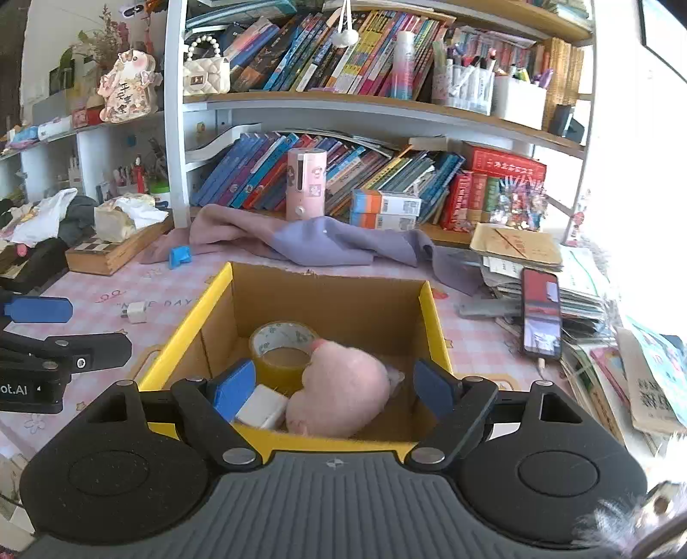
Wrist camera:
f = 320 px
Determine the distance from the spot at pixel x=191, y=409 to the spot at pixel x=206, y=115. Report lengths in cm. Digits only.
Answer:
90.9
Could you estimate how far the spot at pixel x=85, y=280 is from the camera (cm)? Digits only.
Answer:
52.3
Say how far the spot at pixel x=59, y=235 is from the spot at pixel x=221, y=106. Report lengths in cm. Digits only.
Answer:
54.1
How far back is the spot at pixel x=221, y=106 relative to the spot at pixel x=191, y=409, as seen by the camera (cm)? Digits only.
Answer:
59.9
what is distance of the spot at pixel x=100, y=313 to the camera
Report lengths in cm. Digits only.
Answer:
44.3
Which is the closer of the two, the spot at pixel x=517, y=49 or the spot at pixel x=59, y=235?
Answer:
spot at pixel x=517, y=49
Has the spot at pixel x=206, y=115 got more than 40cm of space between it and the camera?
Answer:
yes
